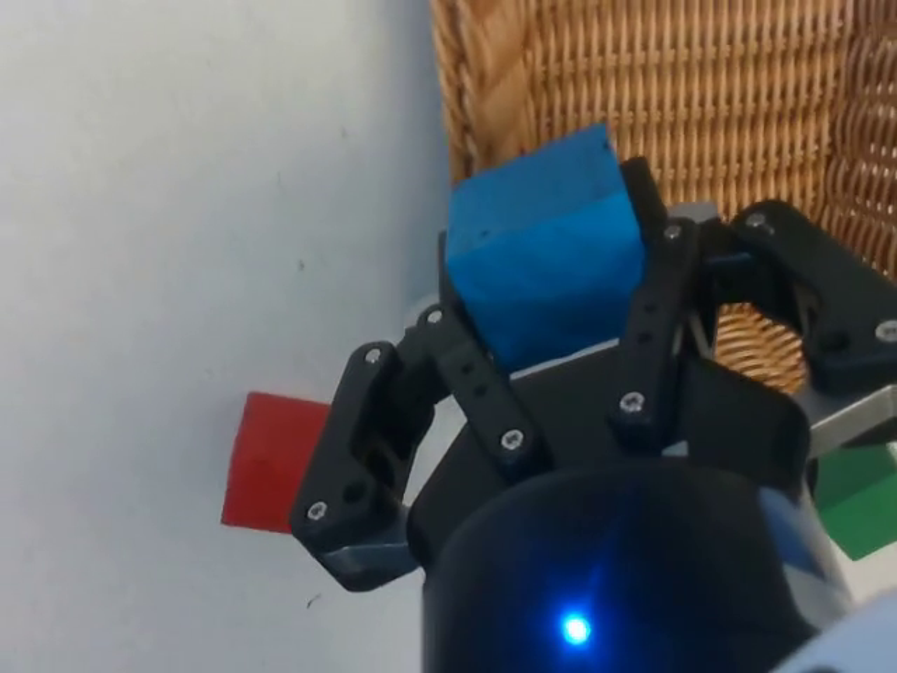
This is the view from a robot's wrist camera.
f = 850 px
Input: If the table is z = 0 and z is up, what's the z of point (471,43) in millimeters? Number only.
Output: 64
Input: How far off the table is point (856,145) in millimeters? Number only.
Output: 23
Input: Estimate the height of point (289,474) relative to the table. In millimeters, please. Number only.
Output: 51
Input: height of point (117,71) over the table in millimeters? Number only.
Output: 0
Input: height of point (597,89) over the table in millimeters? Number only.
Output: 15
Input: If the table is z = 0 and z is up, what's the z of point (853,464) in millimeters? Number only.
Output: 30
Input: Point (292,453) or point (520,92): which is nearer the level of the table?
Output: point (520,92)
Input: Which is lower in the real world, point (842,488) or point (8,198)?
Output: point (8,198)
